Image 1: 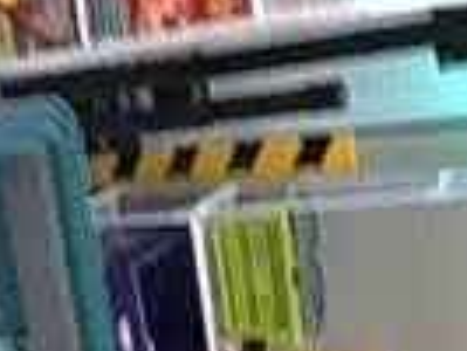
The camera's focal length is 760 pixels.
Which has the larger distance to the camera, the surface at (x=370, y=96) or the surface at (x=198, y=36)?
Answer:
the surface at (x=370, y=96)
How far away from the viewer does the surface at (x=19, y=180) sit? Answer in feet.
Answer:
approximately 1.2 feet
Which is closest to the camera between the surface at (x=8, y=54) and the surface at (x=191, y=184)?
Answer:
the surface at (x=8, y=54)
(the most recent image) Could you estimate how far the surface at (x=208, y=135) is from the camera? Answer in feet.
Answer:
approximately 7.4 feet
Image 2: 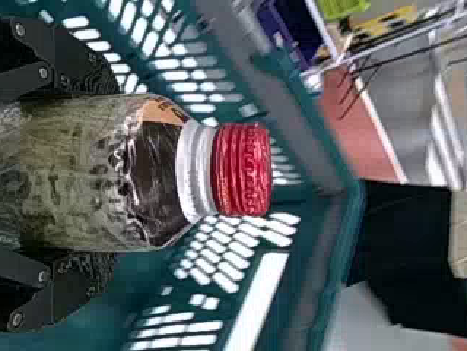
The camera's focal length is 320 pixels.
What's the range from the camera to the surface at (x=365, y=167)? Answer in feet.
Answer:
approximately 10.2 feet
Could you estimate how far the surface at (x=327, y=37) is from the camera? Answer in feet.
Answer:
approximately 5.3 feet
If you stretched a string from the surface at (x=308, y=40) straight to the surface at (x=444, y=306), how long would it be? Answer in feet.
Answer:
approximately 6.9 feet
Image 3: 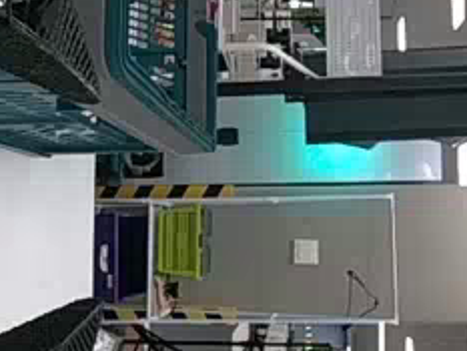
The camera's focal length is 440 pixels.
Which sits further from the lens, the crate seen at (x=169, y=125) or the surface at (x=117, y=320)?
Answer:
the surface at (x=117, y=320)
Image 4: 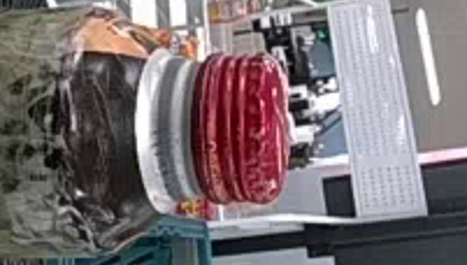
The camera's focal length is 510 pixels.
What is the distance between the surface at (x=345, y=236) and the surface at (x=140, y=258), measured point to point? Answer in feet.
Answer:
approximately 3.1 feet
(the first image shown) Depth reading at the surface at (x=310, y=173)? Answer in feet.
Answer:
approximately 6.7 feet
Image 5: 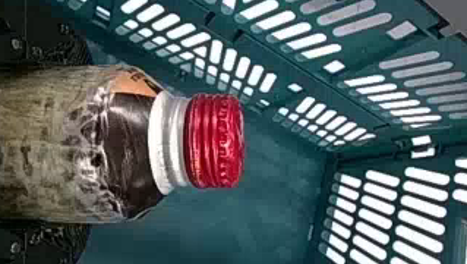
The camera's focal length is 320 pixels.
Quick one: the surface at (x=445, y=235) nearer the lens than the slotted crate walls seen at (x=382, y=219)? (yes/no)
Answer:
yes
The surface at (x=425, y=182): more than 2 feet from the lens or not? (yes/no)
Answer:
no
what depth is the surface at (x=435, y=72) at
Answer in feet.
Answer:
approximately 0.7 feet
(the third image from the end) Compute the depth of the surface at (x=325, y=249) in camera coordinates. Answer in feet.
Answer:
approximately 7.2 feet
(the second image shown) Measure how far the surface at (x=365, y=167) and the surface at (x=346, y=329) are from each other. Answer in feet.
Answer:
approximately 4.9 feet
